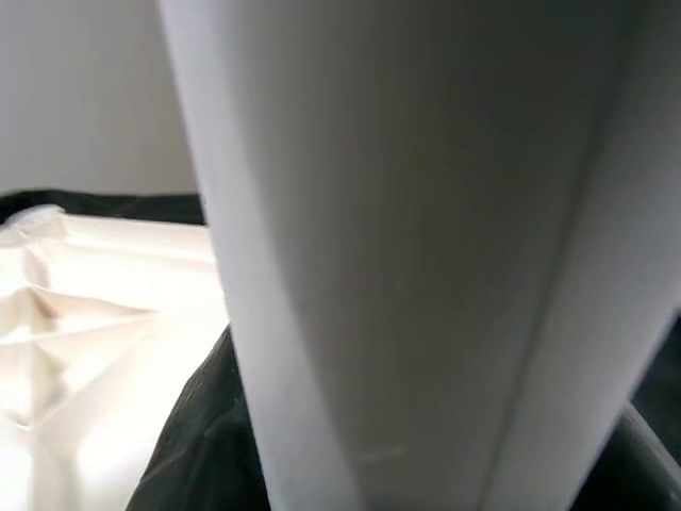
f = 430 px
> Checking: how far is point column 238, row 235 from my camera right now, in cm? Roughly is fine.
It's about 6 centimeters away.
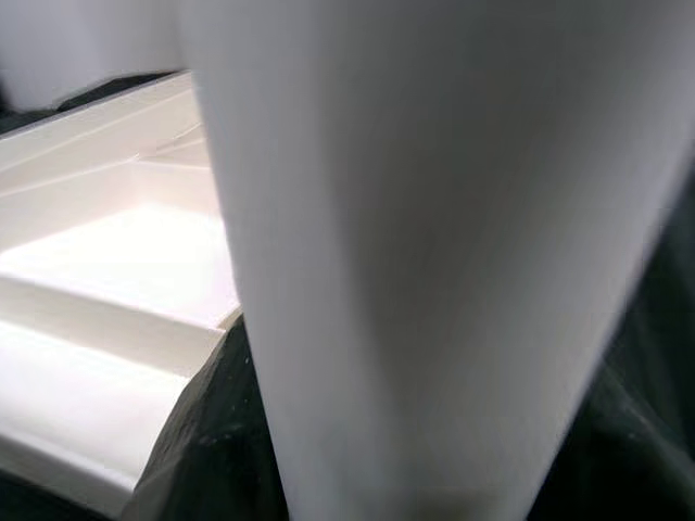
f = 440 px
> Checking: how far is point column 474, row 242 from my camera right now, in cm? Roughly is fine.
It's about 6 centimeters away.
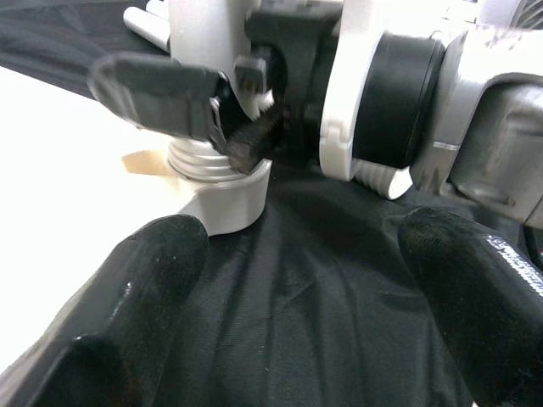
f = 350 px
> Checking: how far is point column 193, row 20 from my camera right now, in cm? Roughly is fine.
It's about 10 centimeters away.
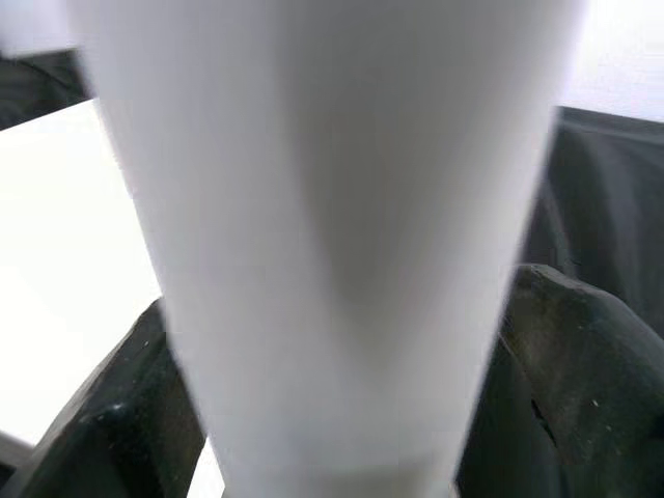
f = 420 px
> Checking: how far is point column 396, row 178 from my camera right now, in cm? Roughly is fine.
It's about 4 centimeters away.
